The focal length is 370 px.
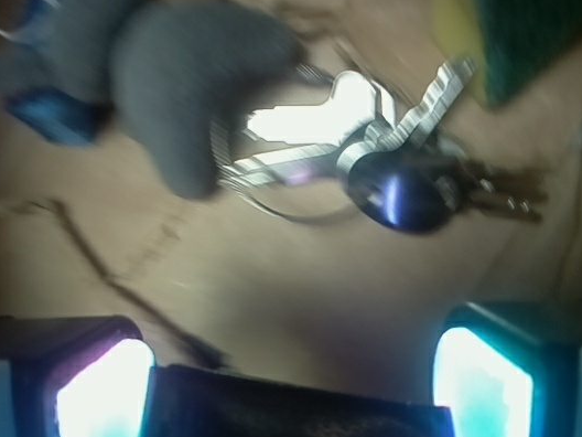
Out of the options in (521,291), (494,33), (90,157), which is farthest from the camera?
(90,157)

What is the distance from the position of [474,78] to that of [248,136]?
0.070 meters

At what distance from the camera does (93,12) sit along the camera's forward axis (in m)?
0.086

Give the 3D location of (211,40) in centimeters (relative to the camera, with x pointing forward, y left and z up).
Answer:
(9.0, 2.0, 4.6)

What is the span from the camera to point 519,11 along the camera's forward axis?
77 mm

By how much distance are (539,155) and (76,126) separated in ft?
0.466

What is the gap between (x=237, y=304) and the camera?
0.118m

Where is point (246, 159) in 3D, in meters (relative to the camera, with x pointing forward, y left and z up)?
(0.119, 0.015, 0.019)

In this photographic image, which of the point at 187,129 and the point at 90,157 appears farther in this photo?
the point at 90,157

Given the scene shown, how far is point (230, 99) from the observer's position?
0.325 ft

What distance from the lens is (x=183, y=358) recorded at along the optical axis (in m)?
0.120

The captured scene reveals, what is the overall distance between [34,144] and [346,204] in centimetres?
12.3

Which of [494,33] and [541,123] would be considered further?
[541,123]

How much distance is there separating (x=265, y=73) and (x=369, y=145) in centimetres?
3.8

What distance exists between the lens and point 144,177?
5.00 inches

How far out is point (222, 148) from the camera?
10.7cm

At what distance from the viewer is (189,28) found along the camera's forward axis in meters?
0.089
